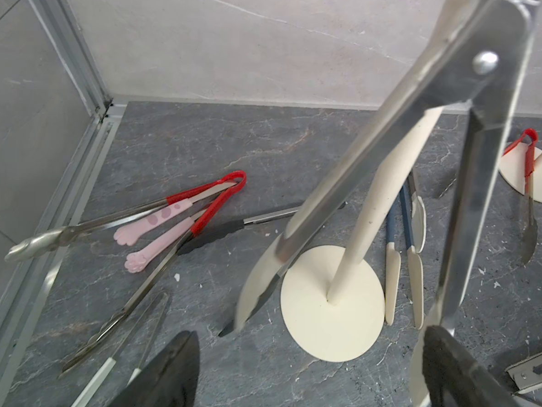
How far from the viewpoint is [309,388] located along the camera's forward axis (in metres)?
0.363

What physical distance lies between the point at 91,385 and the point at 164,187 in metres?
0.250

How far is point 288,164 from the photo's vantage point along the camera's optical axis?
0.531 m

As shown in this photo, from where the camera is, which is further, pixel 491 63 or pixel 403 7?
pixel 403 7

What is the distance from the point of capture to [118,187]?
1.672 feet

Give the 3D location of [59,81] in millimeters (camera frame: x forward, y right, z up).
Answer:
(548, -348, 195)

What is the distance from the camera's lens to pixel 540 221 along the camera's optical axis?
0.472 m

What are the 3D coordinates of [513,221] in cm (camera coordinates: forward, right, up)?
(47.2, 41.0, -3.0)

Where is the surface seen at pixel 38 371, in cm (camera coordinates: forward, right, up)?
(38.4, -24.7, -16.7)

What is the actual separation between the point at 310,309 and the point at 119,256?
0.267 m

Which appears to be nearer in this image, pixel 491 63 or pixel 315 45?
pixel 491 63

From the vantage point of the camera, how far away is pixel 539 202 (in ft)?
1.613

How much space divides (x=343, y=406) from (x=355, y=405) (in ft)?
0.045

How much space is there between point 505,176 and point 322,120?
35.9 cm

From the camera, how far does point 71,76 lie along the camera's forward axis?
570 mm

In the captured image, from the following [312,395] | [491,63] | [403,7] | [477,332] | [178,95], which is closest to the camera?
[491,63]

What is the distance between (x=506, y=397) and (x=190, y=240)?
1.358ft

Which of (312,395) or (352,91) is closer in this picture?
(312,395)

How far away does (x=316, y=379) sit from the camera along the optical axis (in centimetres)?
36.7

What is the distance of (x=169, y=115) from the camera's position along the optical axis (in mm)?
593

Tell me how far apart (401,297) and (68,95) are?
62.7 cm

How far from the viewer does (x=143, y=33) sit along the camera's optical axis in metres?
0.539

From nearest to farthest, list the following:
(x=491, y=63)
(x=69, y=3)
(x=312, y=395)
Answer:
(x=491, y=63), (x=312, y=395), (x=69, y=3)
